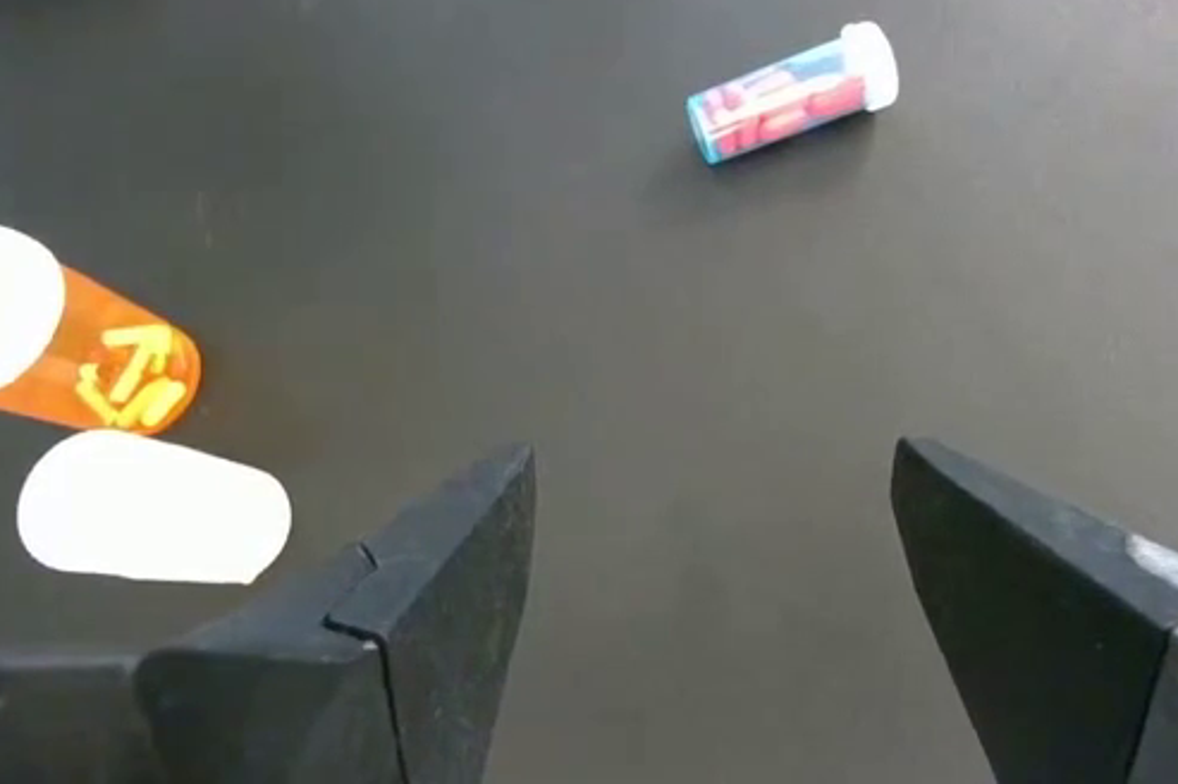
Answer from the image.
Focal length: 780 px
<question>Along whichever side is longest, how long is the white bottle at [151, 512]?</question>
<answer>~6.7 cm</answer>
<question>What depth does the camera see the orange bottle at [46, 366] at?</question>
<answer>~19.2 cm</answer>
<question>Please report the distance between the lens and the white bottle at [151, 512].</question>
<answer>~18.0 cm</answer>
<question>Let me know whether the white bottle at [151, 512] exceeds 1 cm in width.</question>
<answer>yep</answer>
